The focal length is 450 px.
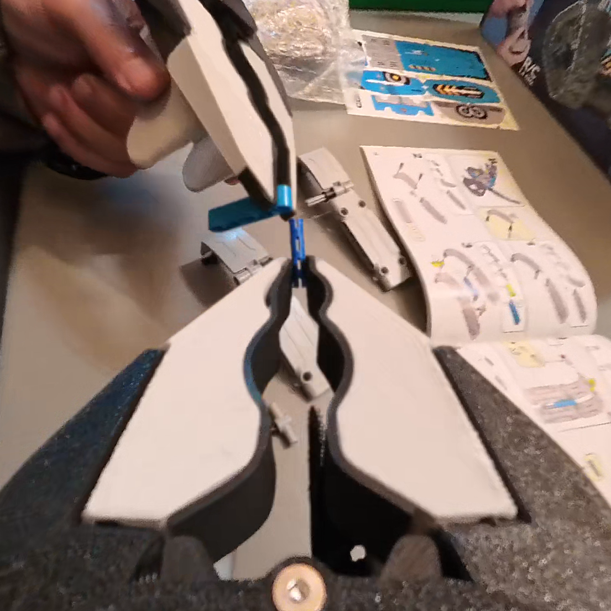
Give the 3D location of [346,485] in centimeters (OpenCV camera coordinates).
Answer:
(0.6, 2.8, 7.0)

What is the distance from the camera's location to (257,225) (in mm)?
302

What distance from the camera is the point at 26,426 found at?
21.1 cm

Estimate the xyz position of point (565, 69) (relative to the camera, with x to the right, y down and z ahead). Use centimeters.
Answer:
(24.1, -22.0, 41.7)

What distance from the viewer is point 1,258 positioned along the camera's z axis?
243 mm

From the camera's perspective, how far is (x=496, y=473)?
69 mm

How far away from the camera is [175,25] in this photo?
158 mm

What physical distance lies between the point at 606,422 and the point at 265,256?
223mm

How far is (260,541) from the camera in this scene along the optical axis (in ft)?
0.682

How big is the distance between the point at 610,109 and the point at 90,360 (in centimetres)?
45.4

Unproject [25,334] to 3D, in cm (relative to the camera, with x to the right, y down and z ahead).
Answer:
(-14.7, 1.5, 23.2)

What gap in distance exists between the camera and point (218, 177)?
20.6 centimetres

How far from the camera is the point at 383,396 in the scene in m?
0.083

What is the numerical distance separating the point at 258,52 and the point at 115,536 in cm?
22.9

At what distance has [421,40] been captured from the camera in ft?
1.522

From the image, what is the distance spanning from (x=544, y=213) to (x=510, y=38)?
0.222 meters
